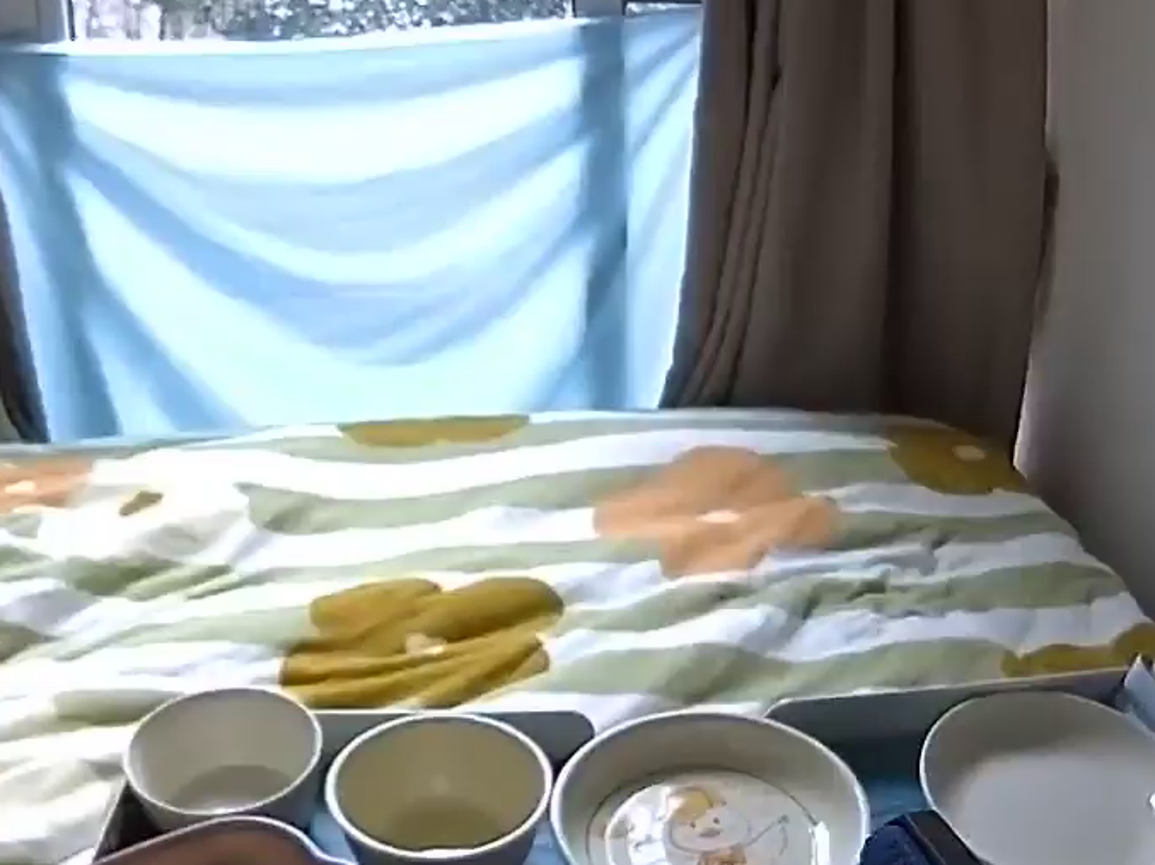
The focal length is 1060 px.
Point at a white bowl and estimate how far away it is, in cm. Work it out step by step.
Pixel: (226, 756)
Edge pixels: (124, 773), (323, 735)
Apparent size = sqrt((323 - 124)^2 + (773 - 735)^2) = 203 px
True size ≈ 11.8 cm
Distance = focal length * true size / apparent size = 1060 * 11.8 / 203 = 61.6 cm
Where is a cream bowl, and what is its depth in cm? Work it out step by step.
Pixel: (434, 802)
Edge pixels: (330, 812), (543, 812)
Apparent size = 543 - 330 = 213 px
True size ≈ 11.4 cm
Distance = focal length * true size / apparent size = 1060 * 11.4 / 213 = 56.7 cm
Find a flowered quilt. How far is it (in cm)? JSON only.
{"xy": [248, 580], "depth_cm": 120.7}
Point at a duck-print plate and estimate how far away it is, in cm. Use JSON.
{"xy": [710, 821], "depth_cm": 57.3}
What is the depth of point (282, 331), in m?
1.758
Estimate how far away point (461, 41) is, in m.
1.554
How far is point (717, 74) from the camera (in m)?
1.377
